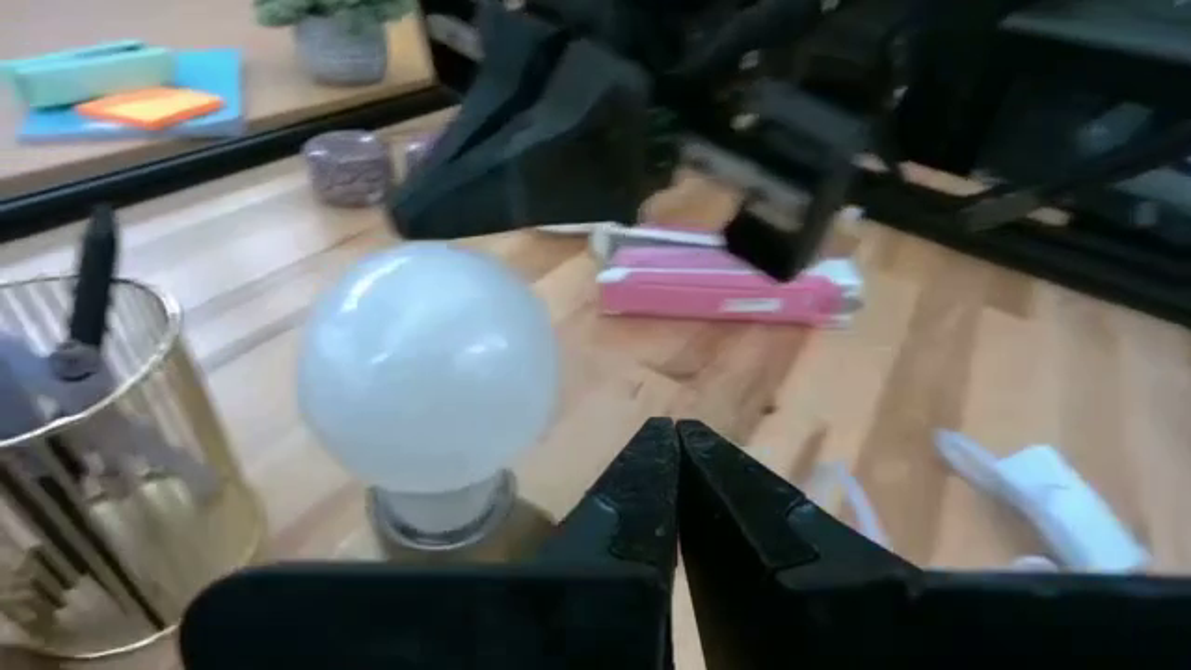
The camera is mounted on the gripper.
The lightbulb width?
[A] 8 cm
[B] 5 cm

[B]

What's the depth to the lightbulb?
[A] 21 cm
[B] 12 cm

[B]

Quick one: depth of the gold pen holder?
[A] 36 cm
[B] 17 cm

[B]

